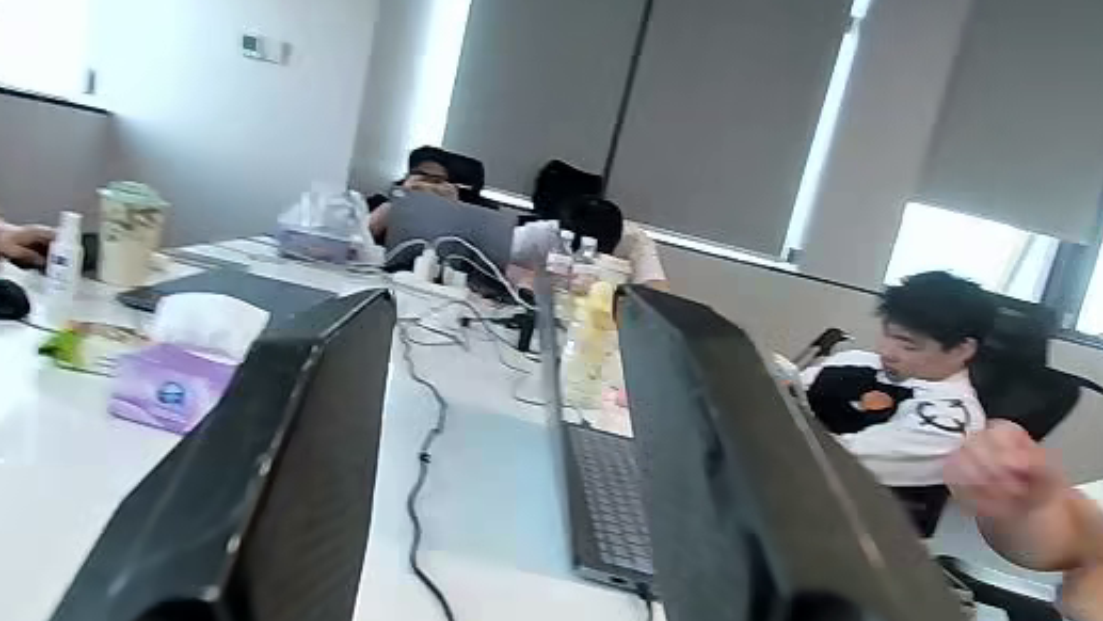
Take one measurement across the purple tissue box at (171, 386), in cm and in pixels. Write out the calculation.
Actual span ≈ 7.5 cm
Edges: (163, 427), (180, 348)
Apparent span = √((180 − 163)² + (427 − 348)²) = 81 px
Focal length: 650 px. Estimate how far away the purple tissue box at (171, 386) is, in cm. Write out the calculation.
Distance from the camera = focal length × actual span / apparent span = 650 × 7.5 / 81 = 60.2 cm
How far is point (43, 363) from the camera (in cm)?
70.2
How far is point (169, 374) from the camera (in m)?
0.608
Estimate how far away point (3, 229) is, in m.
1.093
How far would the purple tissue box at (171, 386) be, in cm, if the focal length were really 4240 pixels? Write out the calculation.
Distance from the camera = focal length × actual span / apparent span = 4240 × 7.5 / 81 = 392.6 cm
